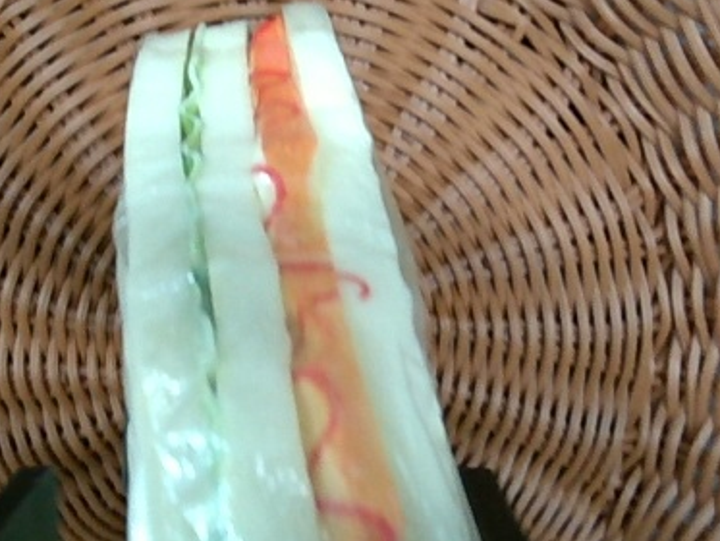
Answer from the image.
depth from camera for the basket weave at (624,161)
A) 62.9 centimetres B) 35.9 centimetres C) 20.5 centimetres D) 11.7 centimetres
C)
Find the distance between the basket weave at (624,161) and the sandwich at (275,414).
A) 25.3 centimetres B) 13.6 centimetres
B)
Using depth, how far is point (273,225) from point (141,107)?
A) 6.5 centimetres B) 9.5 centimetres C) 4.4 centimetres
C)
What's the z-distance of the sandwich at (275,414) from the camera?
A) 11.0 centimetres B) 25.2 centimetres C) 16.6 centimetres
A)
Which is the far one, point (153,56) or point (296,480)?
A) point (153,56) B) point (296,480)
A)
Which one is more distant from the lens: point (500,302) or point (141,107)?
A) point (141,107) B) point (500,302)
B)
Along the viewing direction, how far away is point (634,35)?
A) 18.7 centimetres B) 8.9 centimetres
A)
